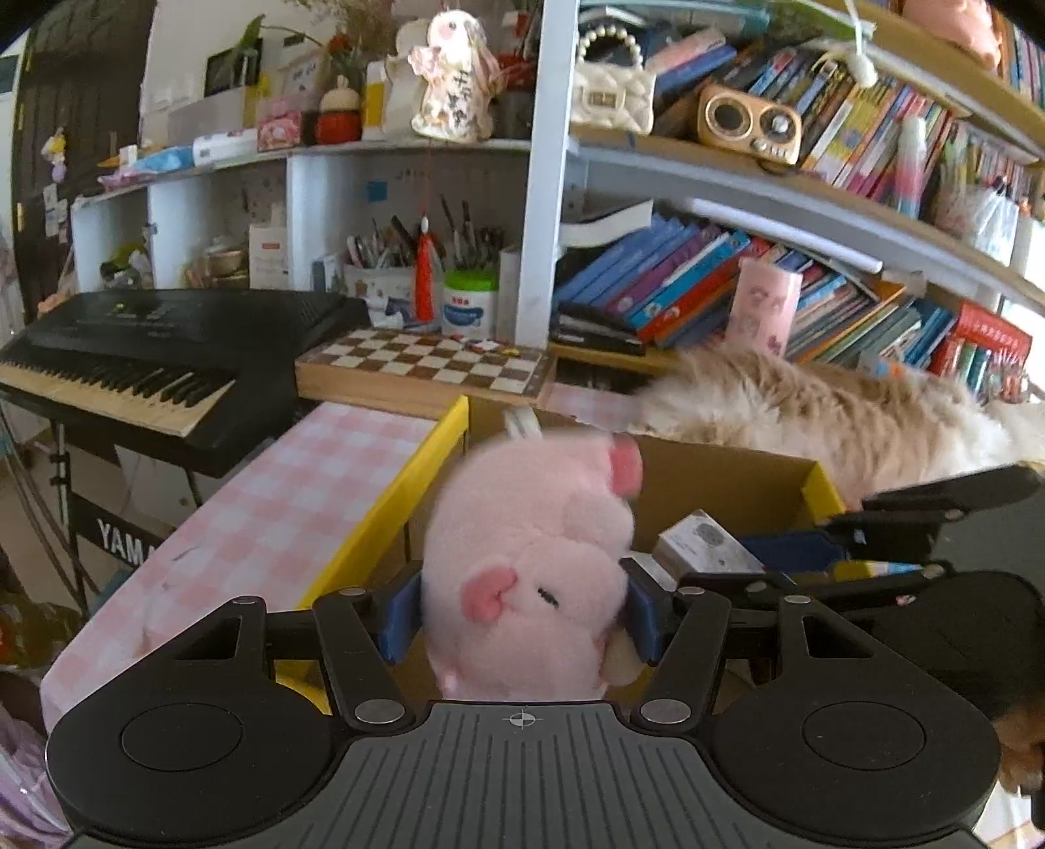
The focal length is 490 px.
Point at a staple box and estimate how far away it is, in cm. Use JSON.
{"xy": [709, 546], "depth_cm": 18.9}
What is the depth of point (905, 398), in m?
0.44
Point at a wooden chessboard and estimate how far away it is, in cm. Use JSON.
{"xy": [425, 366], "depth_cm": 51.8}
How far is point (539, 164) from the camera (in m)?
0.50
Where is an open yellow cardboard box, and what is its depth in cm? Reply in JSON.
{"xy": [392, 510], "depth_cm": 21.4}
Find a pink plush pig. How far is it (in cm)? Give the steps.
Position in the image: (530, 556)
Edge pixels: (423, 554), (626, 577)
Size in pixels = √((626 - 423)² + (577 - 554)²) = 204 px
Actual size ≈ 5.1 cm
Distance from the camera = focal length · actual size / size in pixels = 490 · 5.1 / 204 = 12.2 cm
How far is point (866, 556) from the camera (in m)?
0.15
